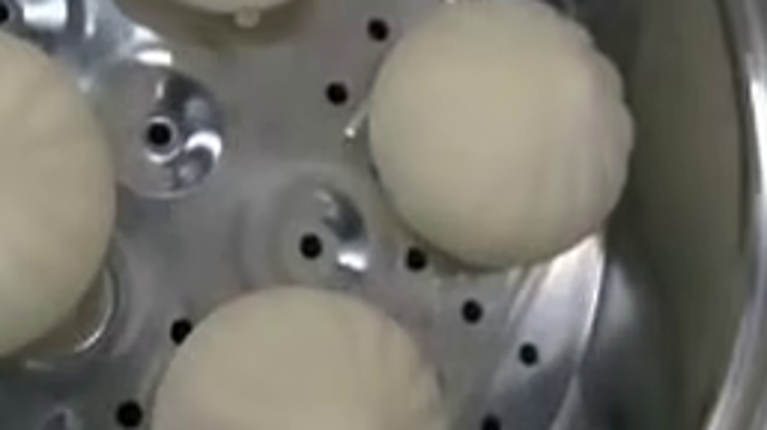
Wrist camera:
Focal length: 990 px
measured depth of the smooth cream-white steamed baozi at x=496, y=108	243 millimeters.
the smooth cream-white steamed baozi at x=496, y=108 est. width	70 millimeters.
